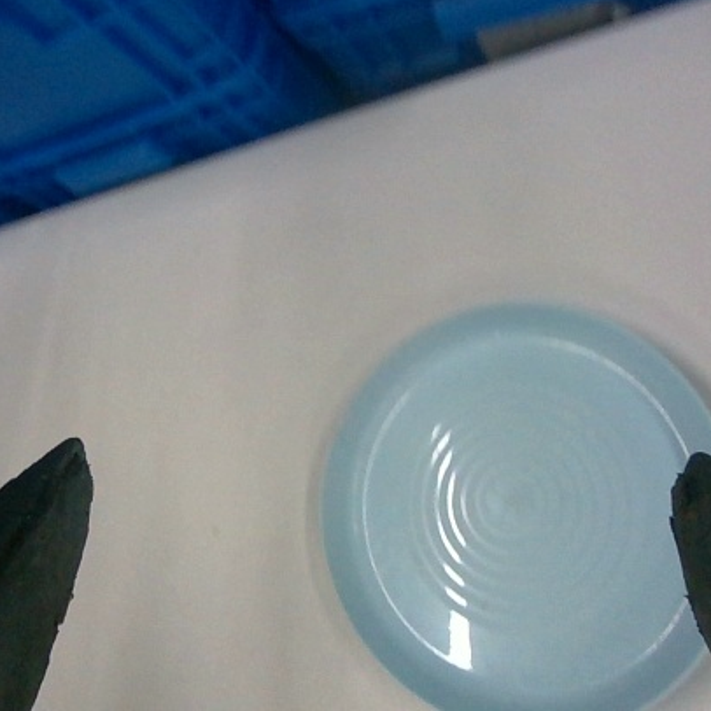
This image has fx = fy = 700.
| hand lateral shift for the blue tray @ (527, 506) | Right by 8.4 cm |
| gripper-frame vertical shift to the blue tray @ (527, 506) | Down by 16.7 cm |
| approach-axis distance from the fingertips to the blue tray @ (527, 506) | 15.5 cm |
